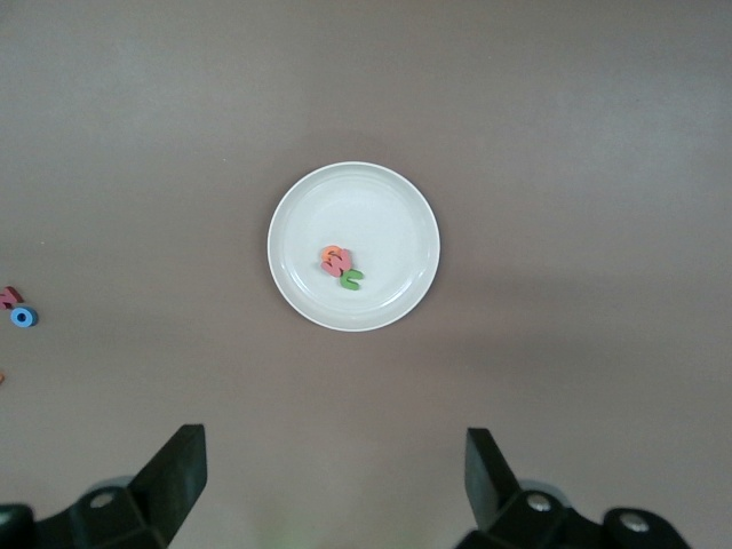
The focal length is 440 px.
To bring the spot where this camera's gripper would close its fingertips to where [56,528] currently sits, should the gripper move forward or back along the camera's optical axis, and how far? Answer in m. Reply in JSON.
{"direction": "back", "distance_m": 0.062}

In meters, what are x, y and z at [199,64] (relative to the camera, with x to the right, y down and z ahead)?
(-0.185, -0.231, 0.479)

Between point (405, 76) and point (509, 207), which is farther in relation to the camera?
point (509, 207)

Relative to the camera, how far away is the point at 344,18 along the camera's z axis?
18.67 inches

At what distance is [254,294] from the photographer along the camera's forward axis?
1.783 ft

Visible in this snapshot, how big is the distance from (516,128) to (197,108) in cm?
36.1

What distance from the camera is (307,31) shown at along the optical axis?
0.476 m

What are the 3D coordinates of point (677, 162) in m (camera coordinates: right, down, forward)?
(0.367, -0.135, 0.521)

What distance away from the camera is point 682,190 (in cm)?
52.8

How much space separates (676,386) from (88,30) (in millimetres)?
830

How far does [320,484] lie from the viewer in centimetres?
61.0

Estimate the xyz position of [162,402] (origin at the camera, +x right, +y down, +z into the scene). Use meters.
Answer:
(-0.269, 0.164, 0.574)

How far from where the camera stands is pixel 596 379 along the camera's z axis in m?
0.582

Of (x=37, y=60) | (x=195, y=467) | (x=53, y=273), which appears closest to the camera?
(x=195, y=467)

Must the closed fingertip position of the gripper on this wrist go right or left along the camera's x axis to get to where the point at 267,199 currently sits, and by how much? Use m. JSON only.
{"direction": "left", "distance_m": 0.108}

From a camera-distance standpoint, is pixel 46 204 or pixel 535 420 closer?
pixel 46 204

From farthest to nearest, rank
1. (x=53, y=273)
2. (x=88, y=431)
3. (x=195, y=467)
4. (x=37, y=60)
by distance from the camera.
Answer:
(x=88, y=431), (x=53, y=273), (x=37, y=60), (x=195, y=467)

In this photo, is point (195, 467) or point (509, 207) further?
point (509, 207)

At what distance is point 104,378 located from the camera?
1.850ft

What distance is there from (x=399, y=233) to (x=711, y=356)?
0.450 meters

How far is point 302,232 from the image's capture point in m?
0.522

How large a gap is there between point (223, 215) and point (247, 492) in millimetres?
382

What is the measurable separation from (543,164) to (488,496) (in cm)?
47.4

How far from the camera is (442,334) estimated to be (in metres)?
0.562

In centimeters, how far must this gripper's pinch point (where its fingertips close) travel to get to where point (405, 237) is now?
38.1

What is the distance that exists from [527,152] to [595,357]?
0.281 m

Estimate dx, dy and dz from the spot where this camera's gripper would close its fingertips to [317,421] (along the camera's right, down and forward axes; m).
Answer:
(-0.057, 0.133, 0.423)
